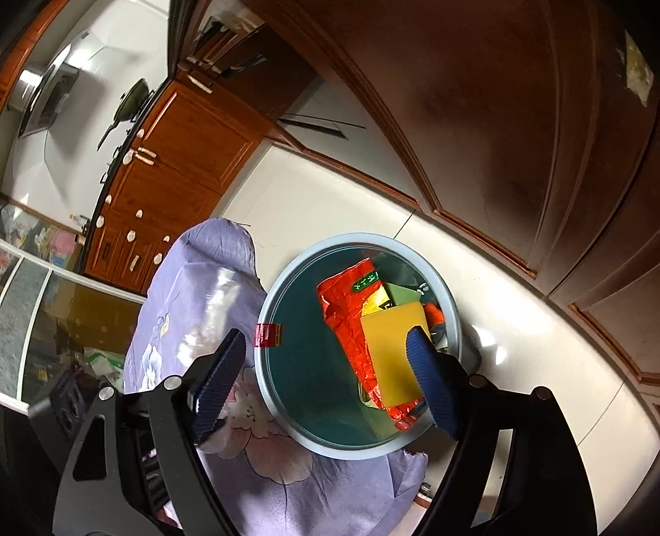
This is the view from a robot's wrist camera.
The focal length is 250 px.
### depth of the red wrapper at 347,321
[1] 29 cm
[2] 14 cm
1

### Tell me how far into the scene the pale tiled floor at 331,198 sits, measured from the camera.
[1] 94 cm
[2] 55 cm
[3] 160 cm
1

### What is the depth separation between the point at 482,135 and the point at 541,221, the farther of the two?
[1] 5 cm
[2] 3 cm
2

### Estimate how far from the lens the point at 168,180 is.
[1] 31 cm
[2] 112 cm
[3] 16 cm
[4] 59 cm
2

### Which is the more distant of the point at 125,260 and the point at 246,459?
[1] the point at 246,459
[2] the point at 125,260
2

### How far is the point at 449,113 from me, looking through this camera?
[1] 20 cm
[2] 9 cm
1

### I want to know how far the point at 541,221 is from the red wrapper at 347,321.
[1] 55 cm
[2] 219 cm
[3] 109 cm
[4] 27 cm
4

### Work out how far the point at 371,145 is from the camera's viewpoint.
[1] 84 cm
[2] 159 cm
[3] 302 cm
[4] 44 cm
4

